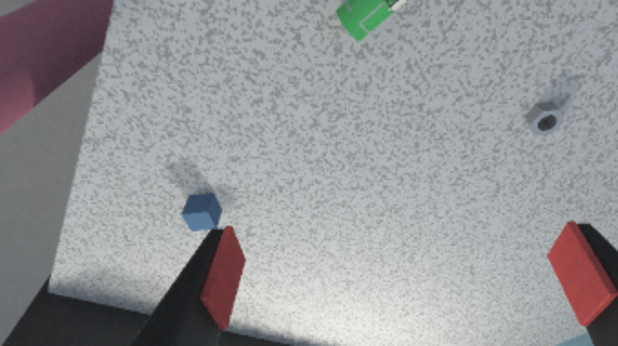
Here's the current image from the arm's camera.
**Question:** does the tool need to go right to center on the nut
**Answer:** Yes

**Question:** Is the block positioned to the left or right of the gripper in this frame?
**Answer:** left

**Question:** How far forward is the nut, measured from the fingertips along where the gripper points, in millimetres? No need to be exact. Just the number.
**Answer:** 266

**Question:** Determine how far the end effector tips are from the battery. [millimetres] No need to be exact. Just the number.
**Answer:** 230

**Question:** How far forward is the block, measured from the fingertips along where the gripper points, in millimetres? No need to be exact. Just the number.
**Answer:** 217

